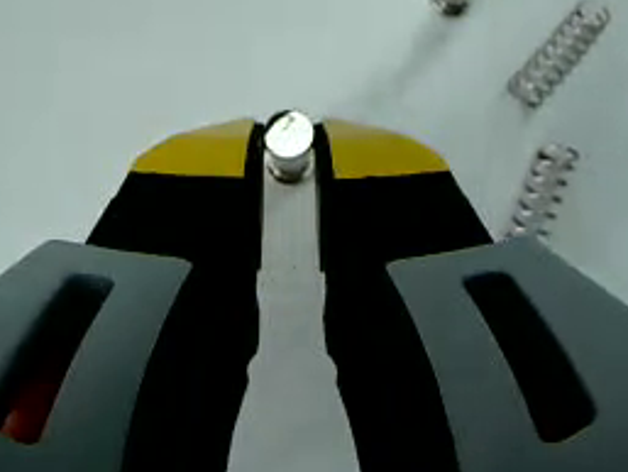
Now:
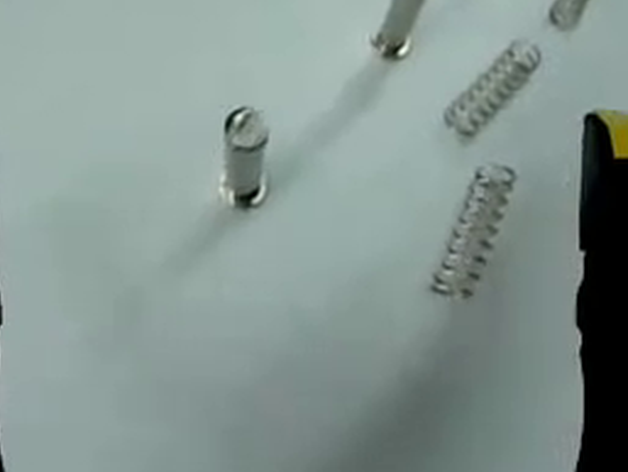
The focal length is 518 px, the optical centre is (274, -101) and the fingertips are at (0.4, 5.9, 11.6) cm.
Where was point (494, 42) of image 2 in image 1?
out of view
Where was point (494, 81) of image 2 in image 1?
[561, 46]
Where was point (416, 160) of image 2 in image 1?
[478, 136]
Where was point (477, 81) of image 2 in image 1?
[543, 47]
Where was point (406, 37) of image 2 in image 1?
out of view
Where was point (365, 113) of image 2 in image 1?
[425, 81]
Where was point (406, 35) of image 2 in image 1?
out of view
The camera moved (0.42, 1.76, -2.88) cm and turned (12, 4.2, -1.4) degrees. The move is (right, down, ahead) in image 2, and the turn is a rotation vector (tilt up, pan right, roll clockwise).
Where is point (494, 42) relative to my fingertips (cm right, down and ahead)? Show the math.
Match in image 1: out of view, so can't triangulate
Depth ≈ 21.4 cm
Right of the camera ≈ 10.0 cm
Down from the camera ≈ 6.5 cm
From the fingertips = (right, down, depth) − fingertips = (10.0, 6.5, 21.4) − (0.4, 5.9, 11.6) = (9.6, 0.6, 9.8) cm
Between the fingers? no
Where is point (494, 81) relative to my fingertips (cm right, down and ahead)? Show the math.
Match in image 1: (561, 46)
Lens distortion: significant, but it mostly cancels in the depth
With the camera's turn undone = (561, 46) rotated by (-12, -4.2, 1.4) degrees = (530, 171)
Shift in y = 171 − 81 = 90 px
Pixels from centre = 171 − (-101) = 272 px
Depth = (focal length × move down − pixels from centre × move ahead) ÷ shift = (518 × 1.76 − 272 × (-2.88)) ÷ 90 = (911.68 − (-783.36)) ÷ 90 = 1695.04 ÷ 90 = 18.8 cm
Right of the camera ≈ 9.0 cm
Down from the camera ≈ 7.5 cm
From the fingertips = (right, down, depth) − fingertips = (9.0, 7.5, 18.8) − (0.4, 5.9, 11.6) = (8.6, 1.6, 7.2) cm
Between the fingers? no
